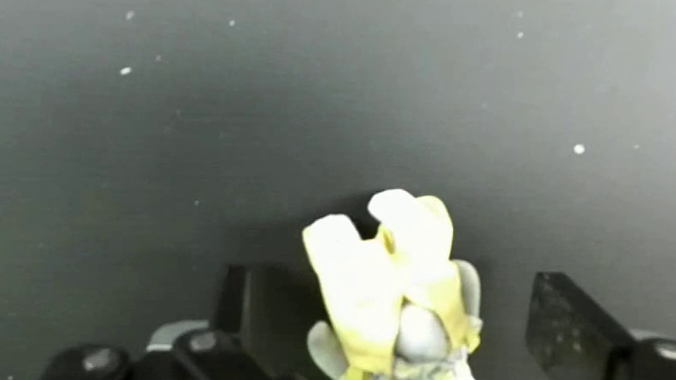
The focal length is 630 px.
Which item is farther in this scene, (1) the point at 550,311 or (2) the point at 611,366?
(1) the point at 550,311

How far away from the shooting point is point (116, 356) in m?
0.109

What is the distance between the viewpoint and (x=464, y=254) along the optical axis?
184mm

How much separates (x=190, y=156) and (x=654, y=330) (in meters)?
0.151

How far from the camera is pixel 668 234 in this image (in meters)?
0.193

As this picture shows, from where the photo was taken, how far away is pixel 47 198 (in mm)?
159

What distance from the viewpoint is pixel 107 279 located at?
0.169 meters

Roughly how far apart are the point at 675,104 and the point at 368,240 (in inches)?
3.52

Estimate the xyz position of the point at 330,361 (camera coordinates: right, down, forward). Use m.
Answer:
(-0.002, 0.046, 0.167)

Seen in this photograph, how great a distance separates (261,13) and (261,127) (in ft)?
0.091

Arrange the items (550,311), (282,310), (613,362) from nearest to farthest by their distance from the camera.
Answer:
(613,362)
(550,311)
(282,310)

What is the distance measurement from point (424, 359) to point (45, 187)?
0.352 ft

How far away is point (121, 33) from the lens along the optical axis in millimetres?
150

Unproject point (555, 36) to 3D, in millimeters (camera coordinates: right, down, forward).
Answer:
(54, -39, 169)

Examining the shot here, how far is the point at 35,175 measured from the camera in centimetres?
15.7

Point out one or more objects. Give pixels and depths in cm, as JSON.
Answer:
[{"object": "white bunny doll", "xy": [363, 311], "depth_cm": 15.7}]

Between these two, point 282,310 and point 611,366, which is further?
point 282,310

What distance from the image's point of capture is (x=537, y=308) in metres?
0.165
